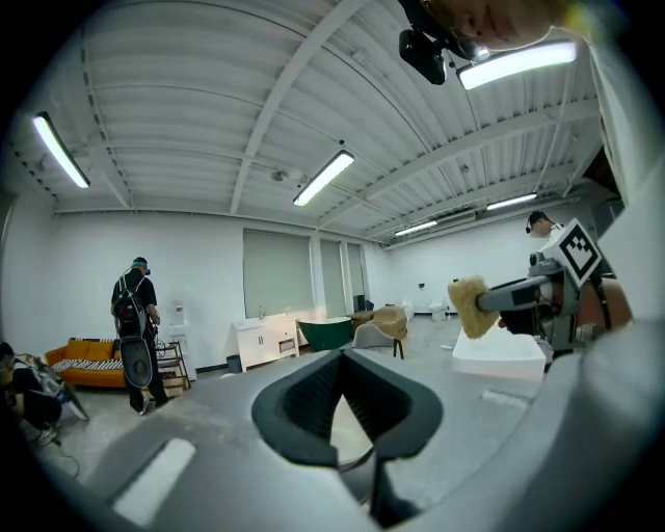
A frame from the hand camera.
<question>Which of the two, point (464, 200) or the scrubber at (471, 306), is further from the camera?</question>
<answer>Point (464, 200).</answer>
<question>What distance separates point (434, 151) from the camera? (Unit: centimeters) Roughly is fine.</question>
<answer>152 cm.</answer>
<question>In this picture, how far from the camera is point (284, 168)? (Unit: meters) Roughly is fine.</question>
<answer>1.53 m.</answer>
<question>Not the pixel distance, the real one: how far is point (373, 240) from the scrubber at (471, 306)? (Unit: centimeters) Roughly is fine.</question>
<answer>469 cm.</answer>
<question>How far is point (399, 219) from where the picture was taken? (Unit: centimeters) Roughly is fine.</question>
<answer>341 cm.</answer>
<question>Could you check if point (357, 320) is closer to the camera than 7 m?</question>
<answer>Yes.</answer>
